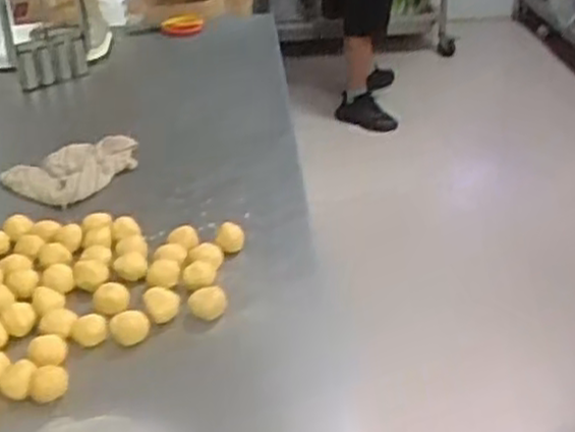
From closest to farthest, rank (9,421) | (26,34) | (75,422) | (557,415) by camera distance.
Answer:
(75,422)
(9,421)
(557,415)
(26,34)

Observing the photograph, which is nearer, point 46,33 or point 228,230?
point 228,230

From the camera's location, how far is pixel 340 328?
3.706 feet

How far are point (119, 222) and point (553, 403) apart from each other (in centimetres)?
84.4

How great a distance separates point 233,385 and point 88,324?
0.611ft

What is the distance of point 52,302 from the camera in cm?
95.8

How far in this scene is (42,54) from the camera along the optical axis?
175.6cm

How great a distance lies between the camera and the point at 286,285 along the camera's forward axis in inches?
40.56

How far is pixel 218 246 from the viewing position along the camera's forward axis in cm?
109.8

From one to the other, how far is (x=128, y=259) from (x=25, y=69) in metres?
0.918

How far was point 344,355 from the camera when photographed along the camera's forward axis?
1118 millimetres

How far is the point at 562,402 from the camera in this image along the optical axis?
4.743ft

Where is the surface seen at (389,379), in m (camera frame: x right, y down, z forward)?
(0.167, 0.269, 1.312)

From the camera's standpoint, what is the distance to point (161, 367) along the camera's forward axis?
882 mm

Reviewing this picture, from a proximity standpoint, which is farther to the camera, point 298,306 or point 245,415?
point 298,306

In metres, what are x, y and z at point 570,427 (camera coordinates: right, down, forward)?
(0.504, 0.377, 1.434)

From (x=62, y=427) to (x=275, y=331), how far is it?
0.323m

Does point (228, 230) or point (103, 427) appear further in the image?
point (228, 230)

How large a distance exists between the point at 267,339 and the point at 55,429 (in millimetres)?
309

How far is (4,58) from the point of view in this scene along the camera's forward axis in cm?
174.8

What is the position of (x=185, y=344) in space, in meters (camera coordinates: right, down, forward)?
(-0.117, 0.148, 0.909)

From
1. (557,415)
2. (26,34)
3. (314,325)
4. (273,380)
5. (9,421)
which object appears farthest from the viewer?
(26,34)
